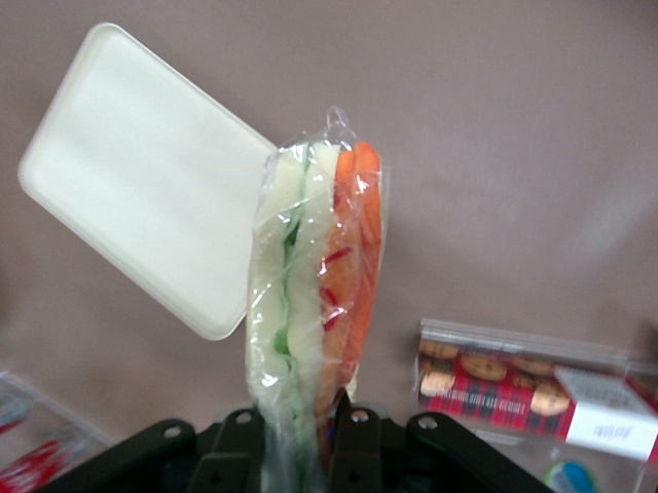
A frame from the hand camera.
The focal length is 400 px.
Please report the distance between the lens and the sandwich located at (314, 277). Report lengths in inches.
5.1 in
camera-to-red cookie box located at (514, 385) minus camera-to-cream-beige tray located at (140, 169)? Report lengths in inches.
-5.7 in
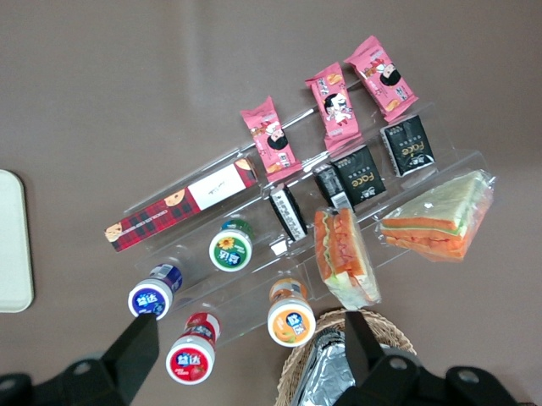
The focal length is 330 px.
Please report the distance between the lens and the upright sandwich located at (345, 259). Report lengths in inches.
13.8 in
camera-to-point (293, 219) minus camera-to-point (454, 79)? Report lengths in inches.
-4.3 in
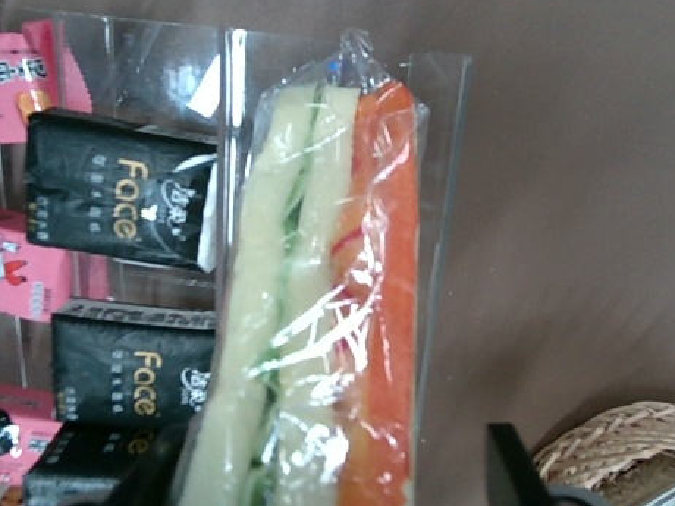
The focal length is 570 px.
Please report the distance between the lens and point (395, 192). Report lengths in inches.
6.0 in
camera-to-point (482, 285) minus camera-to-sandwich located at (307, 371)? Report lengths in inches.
8.9 in
